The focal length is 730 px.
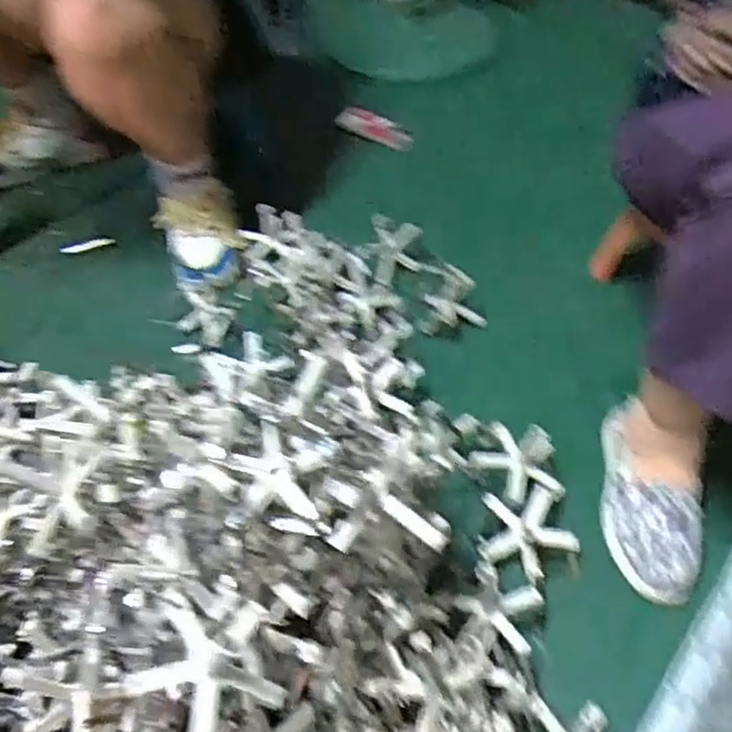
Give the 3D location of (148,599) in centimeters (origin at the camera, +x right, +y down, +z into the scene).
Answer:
(-17.5, 18.7, 58.3)

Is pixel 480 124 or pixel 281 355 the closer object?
pixel 281 355

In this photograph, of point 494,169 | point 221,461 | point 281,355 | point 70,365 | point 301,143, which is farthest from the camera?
point 494,169

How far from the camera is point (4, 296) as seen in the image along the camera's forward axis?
117.3cm

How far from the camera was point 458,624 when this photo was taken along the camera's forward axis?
77.8cm

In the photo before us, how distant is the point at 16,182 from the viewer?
4.646 ft

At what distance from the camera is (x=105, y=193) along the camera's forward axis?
1.386 m

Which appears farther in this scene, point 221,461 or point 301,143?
point 301,143

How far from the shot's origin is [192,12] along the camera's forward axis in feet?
3.325

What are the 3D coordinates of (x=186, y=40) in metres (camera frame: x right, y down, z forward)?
(-0.253, -0.459, 1.025)

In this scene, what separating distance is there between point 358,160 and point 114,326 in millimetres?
595

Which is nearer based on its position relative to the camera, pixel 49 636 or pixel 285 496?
pixel 285 496

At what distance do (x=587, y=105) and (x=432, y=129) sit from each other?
34.1 cm

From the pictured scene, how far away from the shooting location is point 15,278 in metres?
1.217

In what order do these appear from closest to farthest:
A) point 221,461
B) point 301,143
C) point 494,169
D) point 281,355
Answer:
point 221,461 → point 281,355 → point 301,143 → point 494,169

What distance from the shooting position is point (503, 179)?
5.194 feet

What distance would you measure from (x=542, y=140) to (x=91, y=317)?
1.000 metres

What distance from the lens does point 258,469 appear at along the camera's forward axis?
24.25 inches

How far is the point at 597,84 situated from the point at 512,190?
288 mm

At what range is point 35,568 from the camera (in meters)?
0.726

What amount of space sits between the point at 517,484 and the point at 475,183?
34.74 inches

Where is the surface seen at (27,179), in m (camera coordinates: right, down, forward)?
(-0.660, -0.363, 1.415)

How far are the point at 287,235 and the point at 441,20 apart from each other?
0.840 metres
